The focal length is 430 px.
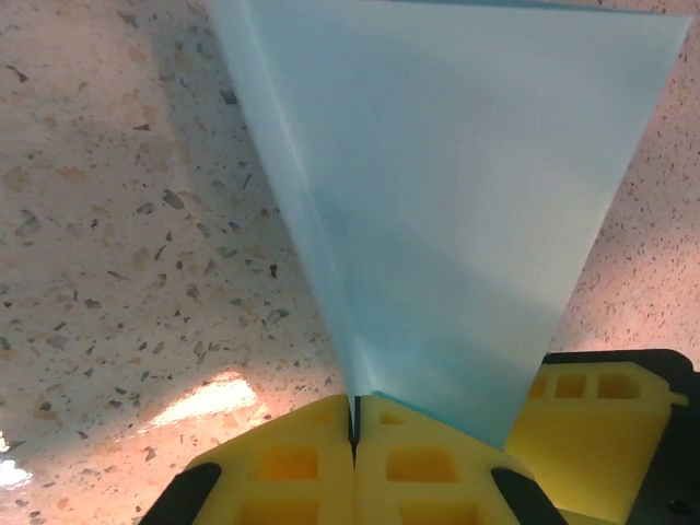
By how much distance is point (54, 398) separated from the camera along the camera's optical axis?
0.09m

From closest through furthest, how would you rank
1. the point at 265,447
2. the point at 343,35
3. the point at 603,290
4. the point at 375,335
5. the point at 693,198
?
the point at 265,447, the point at 343,35, the point at 375,335, the point at 603,290, the point at 693,198

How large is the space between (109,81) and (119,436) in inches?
3.07

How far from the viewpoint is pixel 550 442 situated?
0.392 feet

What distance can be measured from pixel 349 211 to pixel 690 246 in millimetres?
215

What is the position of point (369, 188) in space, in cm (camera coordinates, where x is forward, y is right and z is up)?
(9.9, 0.4, 1.7)

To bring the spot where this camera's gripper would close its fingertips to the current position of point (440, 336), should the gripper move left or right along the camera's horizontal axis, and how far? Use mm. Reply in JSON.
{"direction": "right", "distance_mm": 21}

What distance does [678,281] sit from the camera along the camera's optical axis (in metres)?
0.22

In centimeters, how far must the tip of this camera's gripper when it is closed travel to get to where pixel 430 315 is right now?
3.1

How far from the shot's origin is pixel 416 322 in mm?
107

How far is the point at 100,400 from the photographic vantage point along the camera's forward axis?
94mm

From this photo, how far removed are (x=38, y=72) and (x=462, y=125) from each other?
0.08 metres

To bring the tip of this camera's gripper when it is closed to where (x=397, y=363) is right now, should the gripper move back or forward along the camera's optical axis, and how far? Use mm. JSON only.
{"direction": "forward", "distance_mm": 20}

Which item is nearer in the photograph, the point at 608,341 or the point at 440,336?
the point at 440,336

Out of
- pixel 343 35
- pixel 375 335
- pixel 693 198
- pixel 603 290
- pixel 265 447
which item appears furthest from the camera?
pixel 693 198

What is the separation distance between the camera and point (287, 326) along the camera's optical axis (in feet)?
0.37

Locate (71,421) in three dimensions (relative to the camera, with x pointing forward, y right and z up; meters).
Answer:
(0.092, -0.061, -0.035)

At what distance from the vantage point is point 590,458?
0.382ft

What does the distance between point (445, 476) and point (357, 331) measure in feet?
0.16

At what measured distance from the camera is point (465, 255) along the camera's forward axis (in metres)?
0.10

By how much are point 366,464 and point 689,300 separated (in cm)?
25.1

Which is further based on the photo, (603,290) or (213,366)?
(603,290)

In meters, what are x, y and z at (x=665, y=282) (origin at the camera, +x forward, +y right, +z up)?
(0.215, 0.161, -0.011)

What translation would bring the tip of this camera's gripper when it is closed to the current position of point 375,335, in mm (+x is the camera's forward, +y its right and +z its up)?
(18, 5, 15)

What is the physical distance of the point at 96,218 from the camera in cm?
8.8

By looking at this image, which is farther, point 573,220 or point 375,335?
point 375,335

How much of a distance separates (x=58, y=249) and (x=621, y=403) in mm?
137
